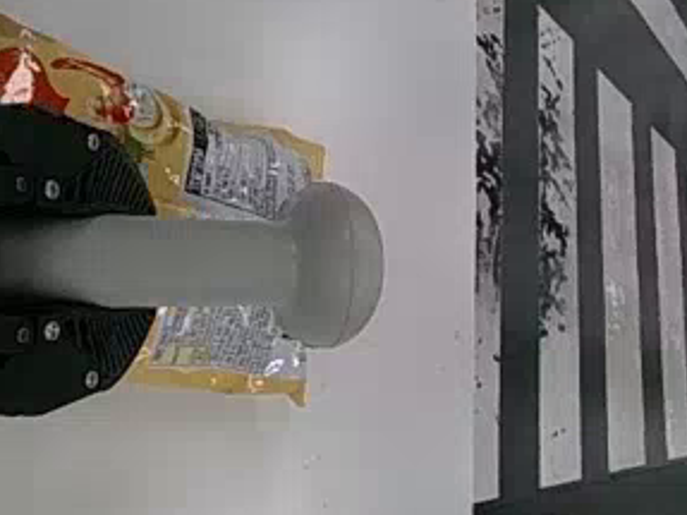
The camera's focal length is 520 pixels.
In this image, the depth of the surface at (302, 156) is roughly 35.7 centimeters.
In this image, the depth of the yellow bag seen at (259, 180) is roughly 31.3 centimeters.
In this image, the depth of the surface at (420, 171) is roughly 52.4 centimeters.
